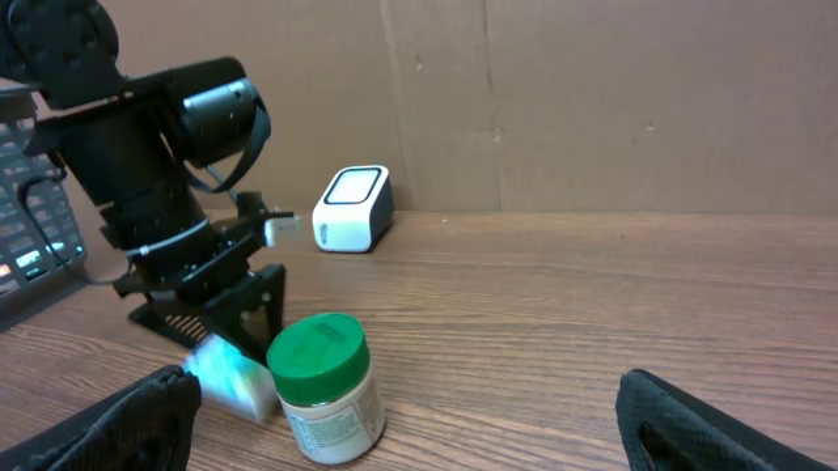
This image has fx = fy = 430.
**Along the gripper's forward direction, how far do the fingertips have left to the bottle seen at <318, 353>, in cm? A rough figure will do. Leave out the unit.**
15

**How much do the fingers need to go left or right to get in line with the bottle seen at <318, 353>, in cm? A rough figure will do. Leave out the unit. Positive means right.**
-6

